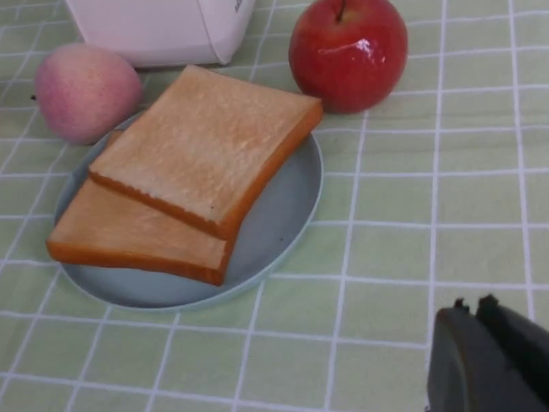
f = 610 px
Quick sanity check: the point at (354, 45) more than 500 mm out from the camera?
no

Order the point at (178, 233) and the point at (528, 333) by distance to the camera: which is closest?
point at (528, 333)

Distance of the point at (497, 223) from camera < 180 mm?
no

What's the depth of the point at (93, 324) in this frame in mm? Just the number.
382

